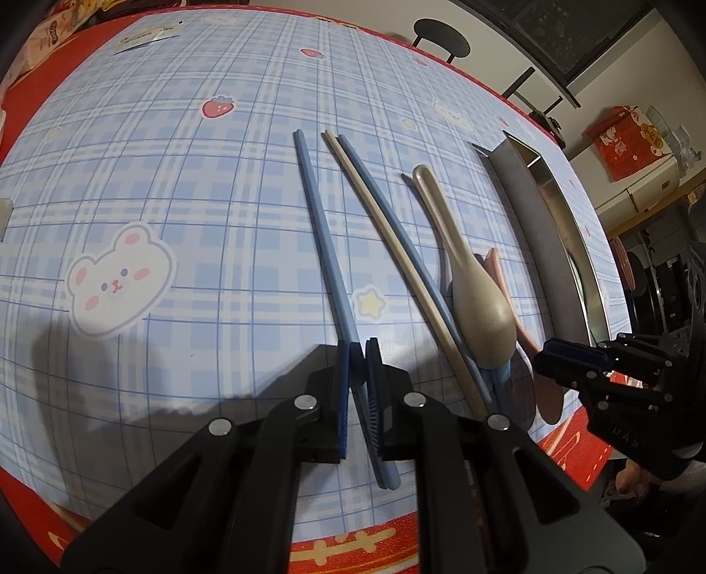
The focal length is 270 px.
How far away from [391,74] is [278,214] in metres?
0.273

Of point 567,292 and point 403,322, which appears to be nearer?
point 403,322

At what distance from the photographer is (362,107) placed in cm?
20.9

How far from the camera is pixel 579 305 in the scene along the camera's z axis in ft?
0.591

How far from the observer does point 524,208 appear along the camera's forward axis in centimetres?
23.6

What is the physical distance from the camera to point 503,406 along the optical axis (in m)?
0.149

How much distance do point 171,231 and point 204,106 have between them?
110mm

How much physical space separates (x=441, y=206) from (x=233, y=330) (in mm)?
154

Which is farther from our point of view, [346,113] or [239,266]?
[346,113]

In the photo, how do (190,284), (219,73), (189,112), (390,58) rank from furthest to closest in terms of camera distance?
(390,58) → (219,73) → (189,112) → (190,284)

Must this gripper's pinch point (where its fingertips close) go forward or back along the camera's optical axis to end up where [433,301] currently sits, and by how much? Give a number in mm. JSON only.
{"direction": "forward", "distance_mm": 27}

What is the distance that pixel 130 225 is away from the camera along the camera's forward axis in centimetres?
10.5

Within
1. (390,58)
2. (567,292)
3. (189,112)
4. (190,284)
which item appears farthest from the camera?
(390,58)

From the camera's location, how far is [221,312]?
113mm

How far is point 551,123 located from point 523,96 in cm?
26.8

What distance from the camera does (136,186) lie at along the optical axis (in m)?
0.112

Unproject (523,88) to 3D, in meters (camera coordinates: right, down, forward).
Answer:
(0.972, -1.111, 1.010)

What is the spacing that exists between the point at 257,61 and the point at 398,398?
11.63 inches

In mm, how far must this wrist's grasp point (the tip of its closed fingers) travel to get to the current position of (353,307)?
24

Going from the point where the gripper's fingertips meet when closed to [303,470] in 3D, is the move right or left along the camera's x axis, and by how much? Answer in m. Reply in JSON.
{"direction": "left", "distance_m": 0.022}

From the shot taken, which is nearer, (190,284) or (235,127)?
(190,284)

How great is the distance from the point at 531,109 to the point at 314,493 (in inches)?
76.07

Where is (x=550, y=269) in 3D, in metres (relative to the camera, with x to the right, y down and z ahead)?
(0.192, -0.014, 0.214)

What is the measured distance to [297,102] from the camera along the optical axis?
181mm

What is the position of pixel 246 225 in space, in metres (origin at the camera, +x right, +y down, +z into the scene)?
(-0.056, -0.030, 0.132)

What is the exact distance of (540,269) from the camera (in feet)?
0.741

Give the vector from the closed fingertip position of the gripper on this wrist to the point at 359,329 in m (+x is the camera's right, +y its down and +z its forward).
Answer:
(0.004, -0.011, 0.006)
